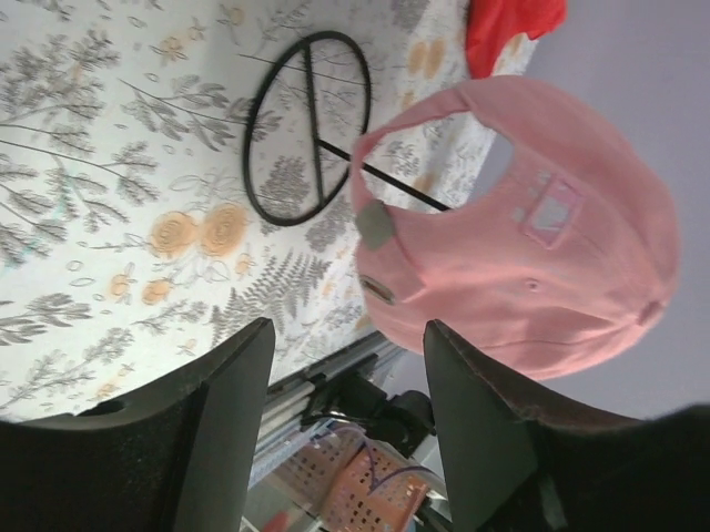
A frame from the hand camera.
At what distance from the camera does the surface at (22, 255) appear? Tell me briefly.
Answer:
About 187 mm.
Checking: how far is the red cloth at (513, 27) from my camera right now? Tell me briefly.
Answer:
Approximately 533 mm.
From where this photo was taken, how far away is the crossbar at (312, 126)? Tell me briefly.
Answer:
That's 317 mm.
